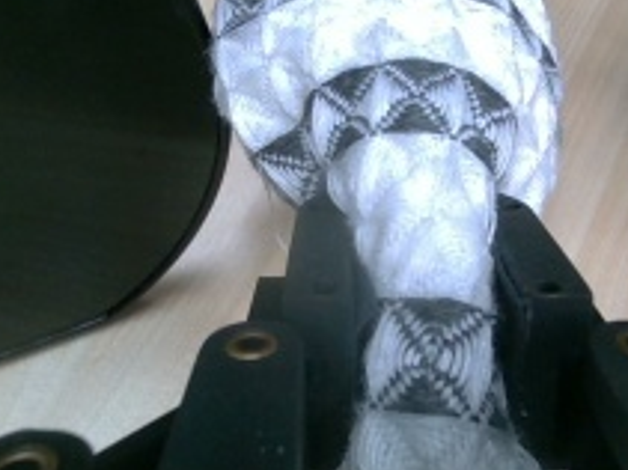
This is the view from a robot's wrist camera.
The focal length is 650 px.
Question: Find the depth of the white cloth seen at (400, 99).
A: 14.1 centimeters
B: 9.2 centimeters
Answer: B

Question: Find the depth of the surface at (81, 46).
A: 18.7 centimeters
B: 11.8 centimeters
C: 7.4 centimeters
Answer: B

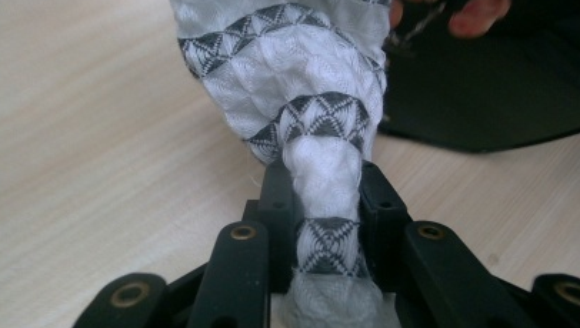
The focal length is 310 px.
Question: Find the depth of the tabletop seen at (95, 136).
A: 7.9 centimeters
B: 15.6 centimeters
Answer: B

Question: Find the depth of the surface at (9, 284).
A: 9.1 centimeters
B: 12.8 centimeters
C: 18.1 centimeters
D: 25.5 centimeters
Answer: B

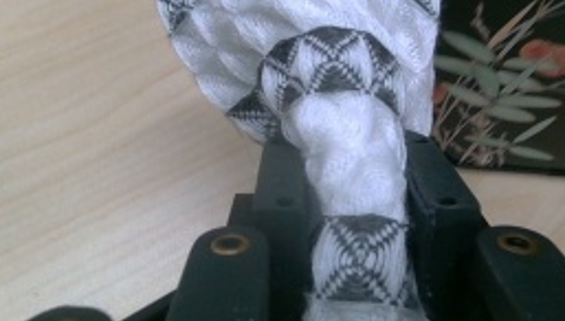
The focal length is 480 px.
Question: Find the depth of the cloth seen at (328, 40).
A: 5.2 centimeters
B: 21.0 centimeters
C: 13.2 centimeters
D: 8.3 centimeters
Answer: D

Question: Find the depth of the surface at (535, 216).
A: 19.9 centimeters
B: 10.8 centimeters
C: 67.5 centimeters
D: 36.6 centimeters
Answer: A

